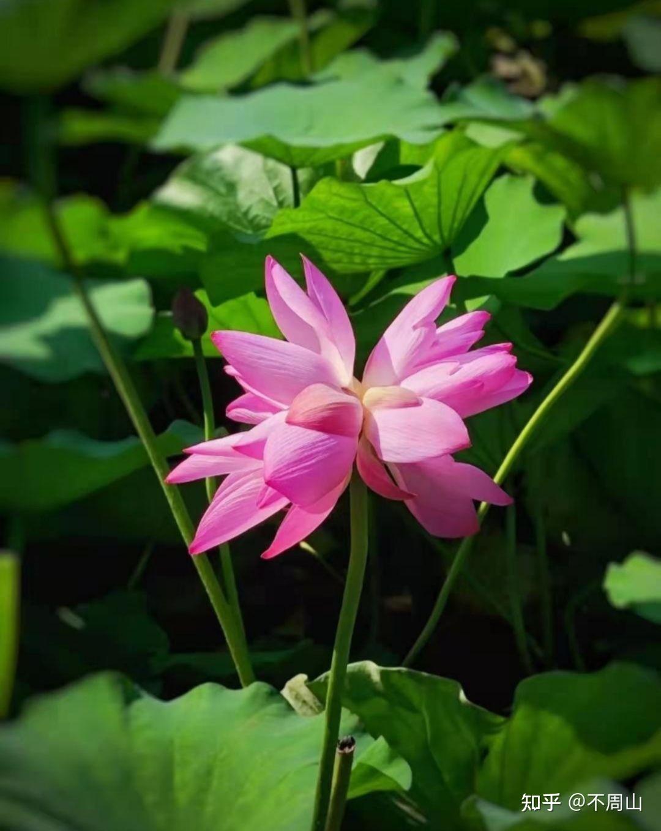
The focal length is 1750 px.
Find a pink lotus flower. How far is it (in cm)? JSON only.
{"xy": [352, 417], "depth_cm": 98.7}
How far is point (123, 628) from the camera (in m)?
1.387
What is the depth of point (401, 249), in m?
1.283
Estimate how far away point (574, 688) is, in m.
1.077
